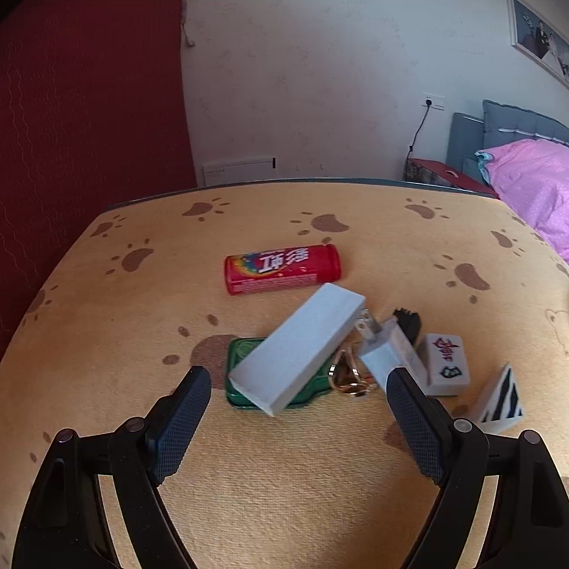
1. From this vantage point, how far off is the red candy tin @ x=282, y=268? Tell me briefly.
The red candy tin @ x=282, y=268 lies at roughly 20.3 cm from the camera.
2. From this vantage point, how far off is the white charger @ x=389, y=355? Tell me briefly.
The white charger @ x=389, y=355 lies at roughly 13.0 cm from the camera.
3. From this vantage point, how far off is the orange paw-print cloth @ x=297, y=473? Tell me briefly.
The orange paw-print cloth @ x=297, y=473 lies at roughly 12.3 cm from the camera.
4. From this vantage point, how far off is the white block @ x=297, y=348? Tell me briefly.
The white block @ x=297, y=348 lies at roughly 14.0 cm from the camera.
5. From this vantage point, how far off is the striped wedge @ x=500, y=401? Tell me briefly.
The striped wedge @ x=500, y=401 lies at roughly 11.5 cm from the camera.
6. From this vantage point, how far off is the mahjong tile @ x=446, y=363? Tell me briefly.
The mahjong tile @ x=446, y=363 lies at roughly 14.7 cm from the camera.
